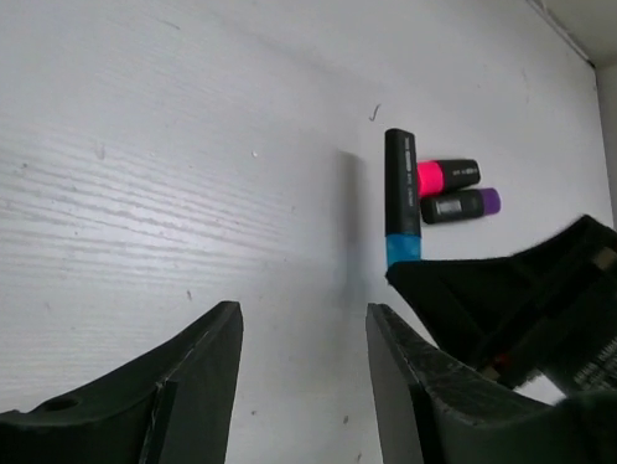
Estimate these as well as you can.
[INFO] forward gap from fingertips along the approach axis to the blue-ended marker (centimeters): 15
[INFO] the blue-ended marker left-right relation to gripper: right
